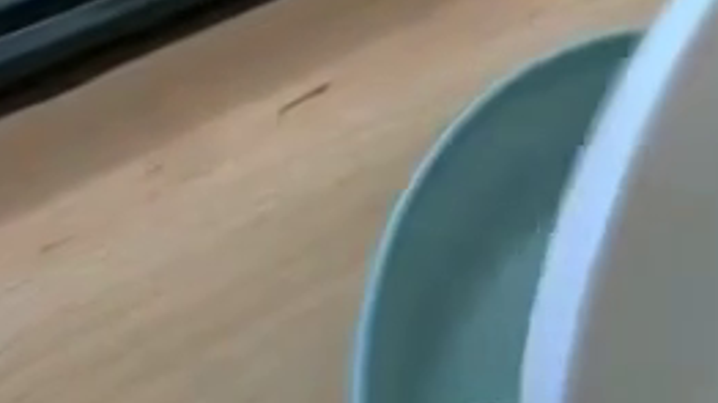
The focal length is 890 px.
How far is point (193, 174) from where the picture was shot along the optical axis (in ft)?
0.729

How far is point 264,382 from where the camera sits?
17.9 cm

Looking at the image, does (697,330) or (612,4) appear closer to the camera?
(697,330)

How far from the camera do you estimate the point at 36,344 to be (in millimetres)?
170

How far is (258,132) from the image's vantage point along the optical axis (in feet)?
0.754

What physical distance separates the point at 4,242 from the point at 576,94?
5.17 inches

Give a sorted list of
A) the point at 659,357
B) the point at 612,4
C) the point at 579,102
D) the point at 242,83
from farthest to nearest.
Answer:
the point at 612,4 > the point at 242,83 > the point at 579,102 > the point at 659,357

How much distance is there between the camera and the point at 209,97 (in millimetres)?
233

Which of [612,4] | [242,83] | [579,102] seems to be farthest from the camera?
[612,4]

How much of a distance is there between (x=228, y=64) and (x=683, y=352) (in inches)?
6.37

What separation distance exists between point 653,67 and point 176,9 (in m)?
0.169

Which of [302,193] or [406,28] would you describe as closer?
[302,193]

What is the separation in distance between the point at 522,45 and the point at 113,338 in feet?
0.481

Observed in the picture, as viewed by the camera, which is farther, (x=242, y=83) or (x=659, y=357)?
(x=242, y=83)

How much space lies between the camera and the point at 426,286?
17.1 centimetres

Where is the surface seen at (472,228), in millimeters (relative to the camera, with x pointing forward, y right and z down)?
(182, 24, 6)

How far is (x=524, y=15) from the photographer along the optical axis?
0.871ft

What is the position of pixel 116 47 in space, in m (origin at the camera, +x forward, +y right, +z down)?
(0.234, -0.059, -0.037)

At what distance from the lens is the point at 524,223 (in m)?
0.193

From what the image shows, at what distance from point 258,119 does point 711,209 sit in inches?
5.78

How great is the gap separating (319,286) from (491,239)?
3.7 cm

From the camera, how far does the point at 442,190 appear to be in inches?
6.87

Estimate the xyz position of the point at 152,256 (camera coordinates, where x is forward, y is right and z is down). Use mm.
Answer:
(179, -40, 11)
